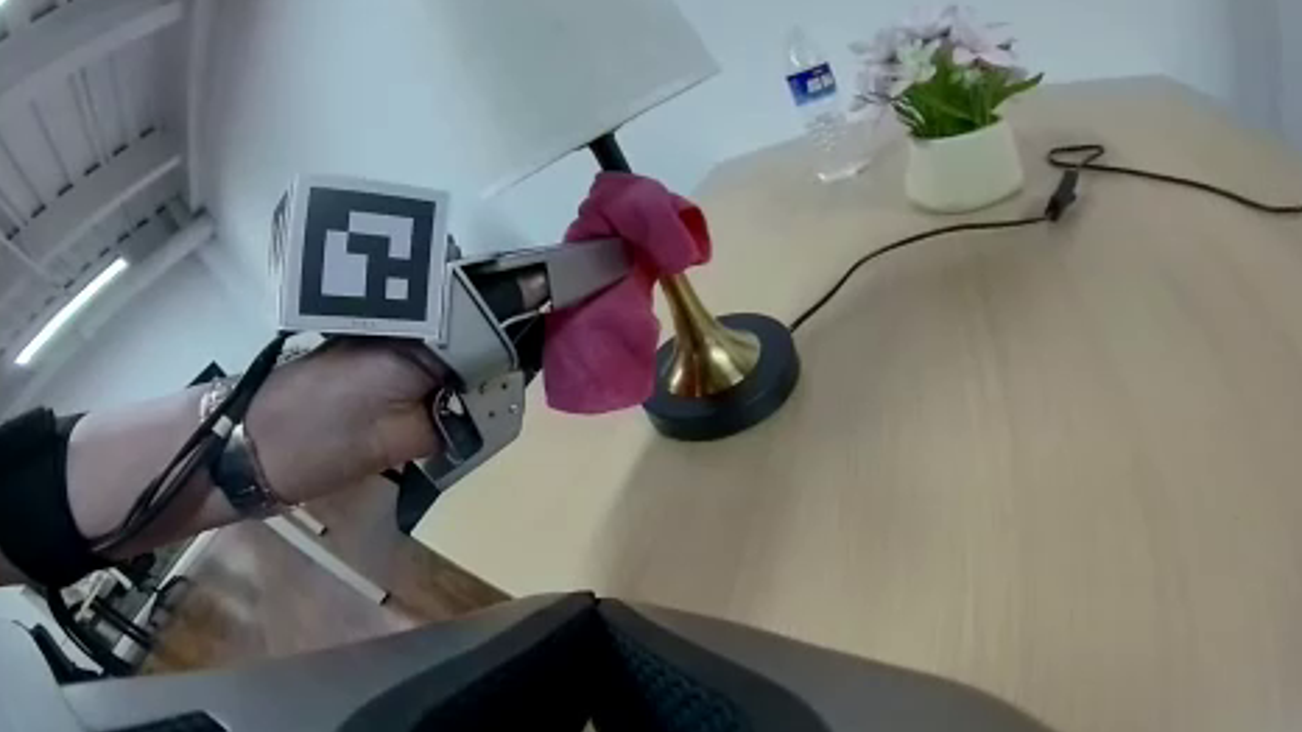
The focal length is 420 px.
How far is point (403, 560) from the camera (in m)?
1.606
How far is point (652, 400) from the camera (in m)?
0.333
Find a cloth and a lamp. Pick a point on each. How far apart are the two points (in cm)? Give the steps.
Cloth: pixel (602, 345), depth ≈ 25.4 cm
Lamp: pixel (560, 26), depth ≈ 14.9 cm
Gap in the image plane ≈ 13.3 cm
Depth gap = 25.4 - 14.9 = 10.5 cm
Total distance = sqrt(gap in the image plane^2 + depth gap^2) = sqrt(13.3^2 + 10.5^2) = 16.9 cm
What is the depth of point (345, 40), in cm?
108.1
